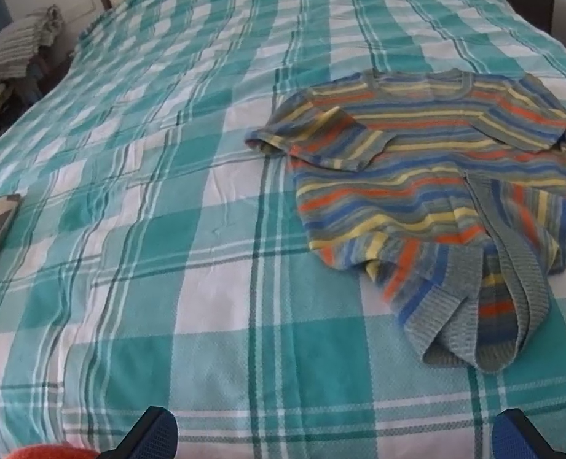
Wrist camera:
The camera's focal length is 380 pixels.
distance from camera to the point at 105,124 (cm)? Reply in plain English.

The point at 105,124 appears at a camera distance of 76.3 cm.

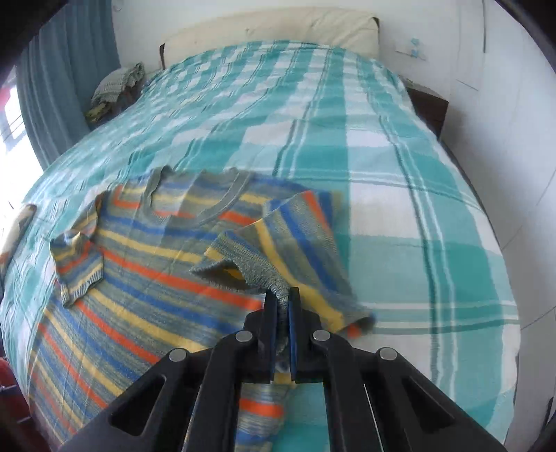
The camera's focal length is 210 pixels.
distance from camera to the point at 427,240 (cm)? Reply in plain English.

The point at 427,240 appears at a camera distance of 17.8 cm.

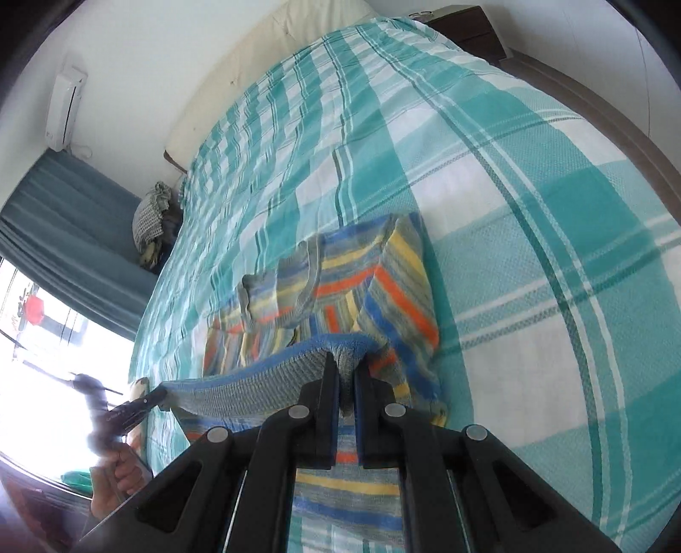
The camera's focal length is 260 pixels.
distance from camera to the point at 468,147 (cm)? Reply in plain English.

The point at 468,147 appears at a camera distance of 21.2 cm.

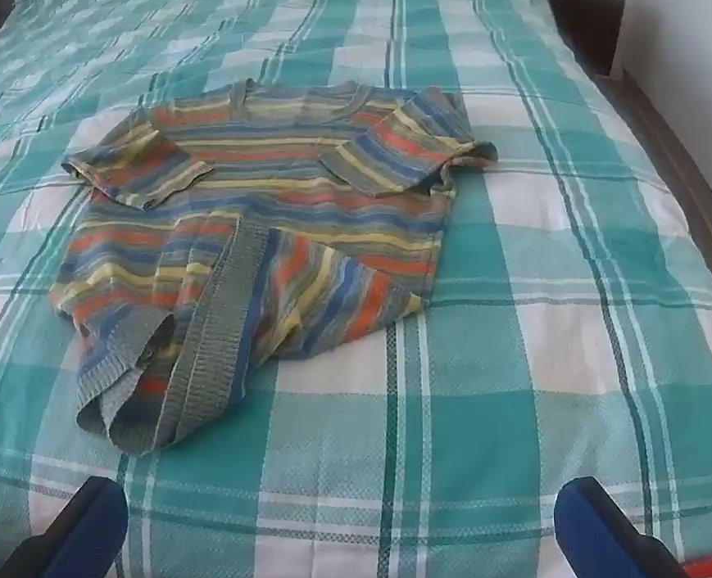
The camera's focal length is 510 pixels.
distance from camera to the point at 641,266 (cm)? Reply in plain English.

The point at 641,266 appears at a camera distance of 40.3 cm.

